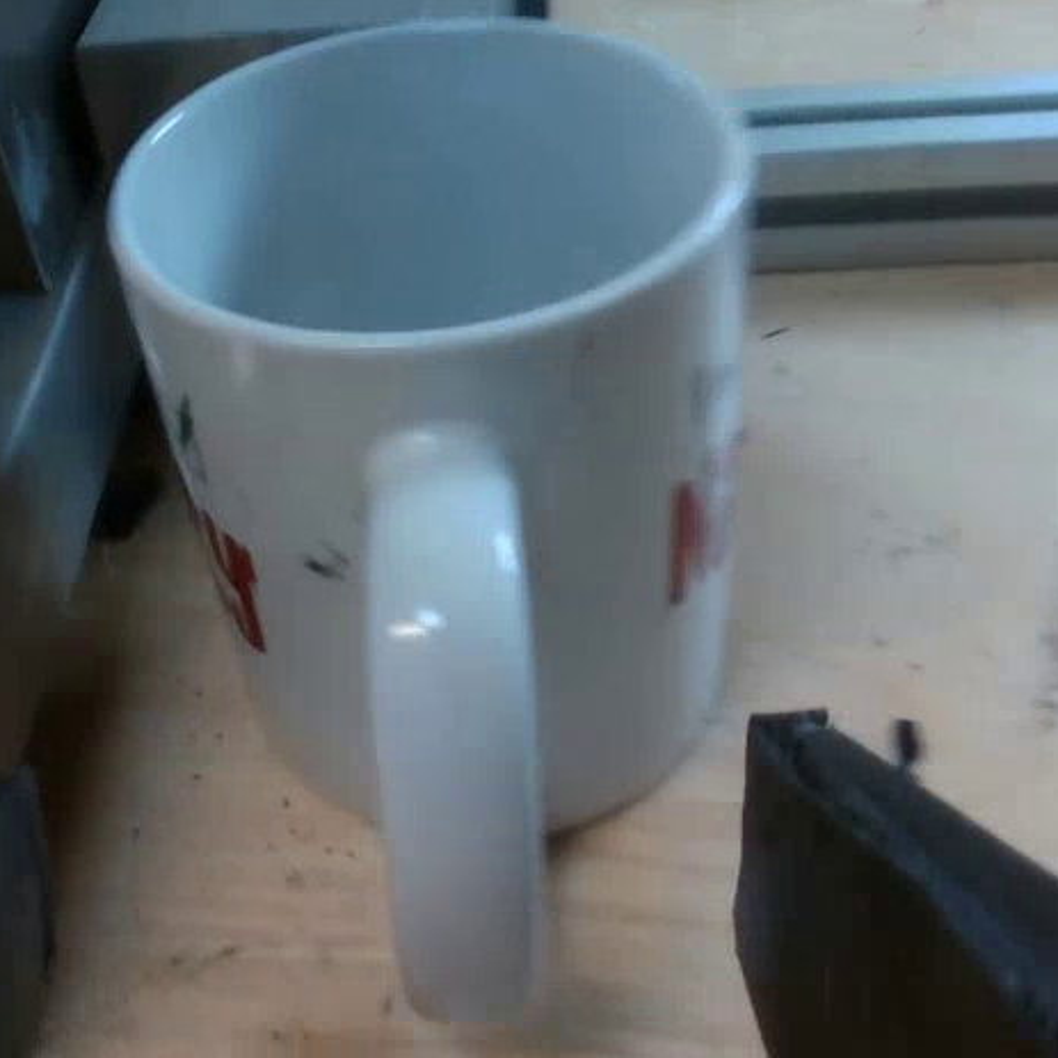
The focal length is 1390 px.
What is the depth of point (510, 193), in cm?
21.5
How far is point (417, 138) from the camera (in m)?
0.21
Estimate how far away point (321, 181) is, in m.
0.21
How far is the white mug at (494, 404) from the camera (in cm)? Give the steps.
Physical size ≈ 12.0 cm
Opposite edges: (376, 31), (620, 802)
Size in the image = √((620 − 376)² + (802 − 31)²) = 809 px
Distance from the camera = focal length × physical size ÷ size in the image = 1390 × 12.0 ÷ 809 = 20.6 cm
